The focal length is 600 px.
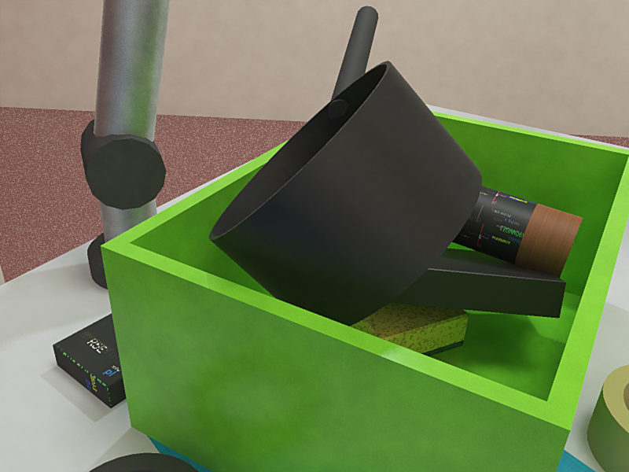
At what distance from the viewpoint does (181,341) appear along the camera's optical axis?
0.402m

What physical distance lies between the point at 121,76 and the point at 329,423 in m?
0.372

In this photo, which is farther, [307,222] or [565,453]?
[565,453]

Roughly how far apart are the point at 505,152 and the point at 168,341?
16.03 inches

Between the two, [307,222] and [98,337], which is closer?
[307,222]

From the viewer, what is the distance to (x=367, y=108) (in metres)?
0.342

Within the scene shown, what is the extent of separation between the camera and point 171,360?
418 mm

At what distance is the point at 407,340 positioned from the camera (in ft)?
1.776

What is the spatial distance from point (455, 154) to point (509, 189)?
0.294m

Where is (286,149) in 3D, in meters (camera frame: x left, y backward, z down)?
(0.023, -0.495, -0.070)

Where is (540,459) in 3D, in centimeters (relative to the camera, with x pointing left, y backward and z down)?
(-10.9, -29.2, 10.8)

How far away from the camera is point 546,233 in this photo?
52.6 cm

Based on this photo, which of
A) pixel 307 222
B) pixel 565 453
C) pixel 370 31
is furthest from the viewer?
pixel 370 31

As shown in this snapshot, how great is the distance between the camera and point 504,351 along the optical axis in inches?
22.74

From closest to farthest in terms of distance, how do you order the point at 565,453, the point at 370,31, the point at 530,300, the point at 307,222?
the point at 307,222 < the point at 565,453 < the point at 530,300 < the point at 370,31

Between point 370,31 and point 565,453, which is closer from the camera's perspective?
point 565,453

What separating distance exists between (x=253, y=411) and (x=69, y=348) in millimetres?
222

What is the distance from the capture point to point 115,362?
0.517 metres

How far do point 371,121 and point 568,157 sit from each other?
0.344 meters

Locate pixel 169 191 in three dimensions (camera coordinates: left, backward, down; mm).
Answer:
(686, -2859, -210)

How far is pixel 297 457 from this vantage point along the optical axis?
39.1 centimetres

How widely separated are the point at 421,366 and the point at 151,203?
40.7 centimetres

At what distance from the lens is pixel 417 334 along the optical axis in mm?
544
